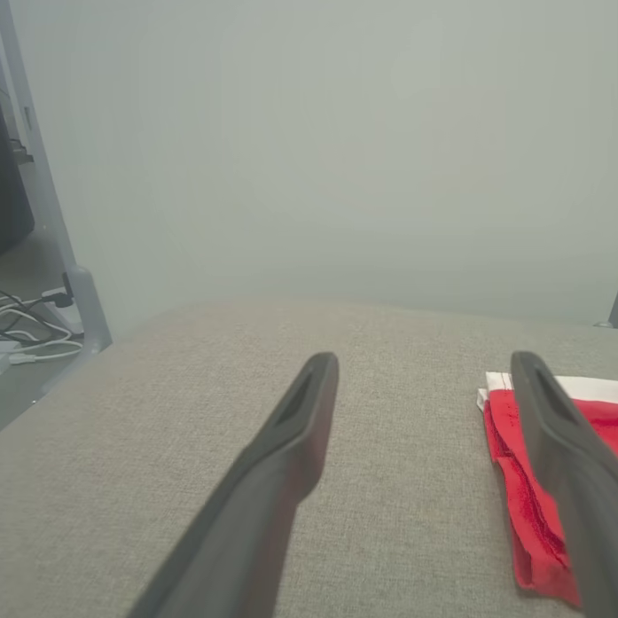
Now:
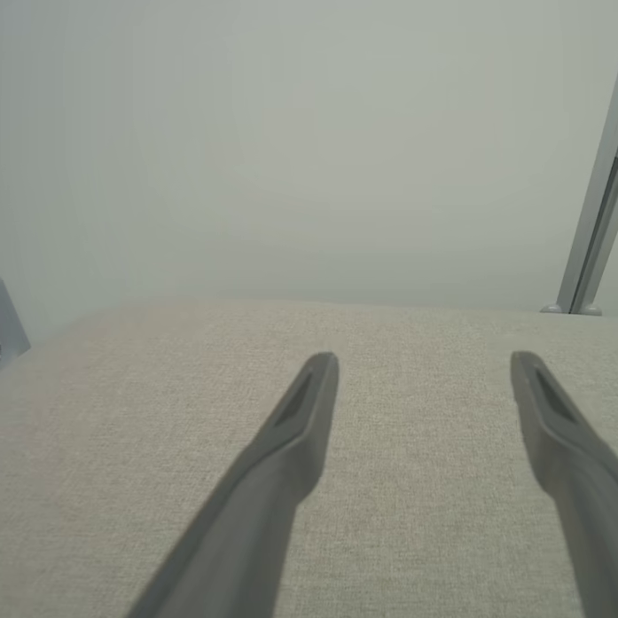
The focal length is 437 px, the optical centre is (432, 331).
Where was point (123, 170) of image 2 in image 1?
[206, 178]
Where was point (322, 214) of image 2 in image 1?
[383, 224]
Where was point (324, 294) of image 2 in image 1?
[381, 301]
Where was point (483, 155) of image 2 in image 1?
[542, 172]
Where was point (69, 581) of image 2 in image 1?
[172, 531]
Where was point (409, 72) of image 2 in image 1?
[474, 92]
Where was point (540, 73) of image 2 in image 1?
[602, 93]
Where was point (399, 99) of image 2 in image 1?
[463, 118]
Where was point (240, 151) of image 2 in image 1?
[312, 163]
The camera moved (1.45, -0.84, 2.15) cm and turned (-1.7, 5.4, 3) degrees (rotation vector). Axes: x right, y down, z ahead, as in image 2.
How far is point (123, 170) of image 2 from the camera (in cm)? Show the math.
In image 1: (206, 178)
Lens distortion: too large to triangulate
Depth by eye ~ 61.4 cm
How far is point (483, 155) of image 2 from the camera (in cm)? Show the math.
In image 1: (542, 172)
Lens distortion: small
Without the rotation = (542, 172) rotated by (1.7, -5.4, -3) degrees = (491, 156)
Disparity in x = 491 - 483 = 8 px, too small to triangulate
Depth by eye ~ 63.6 cm
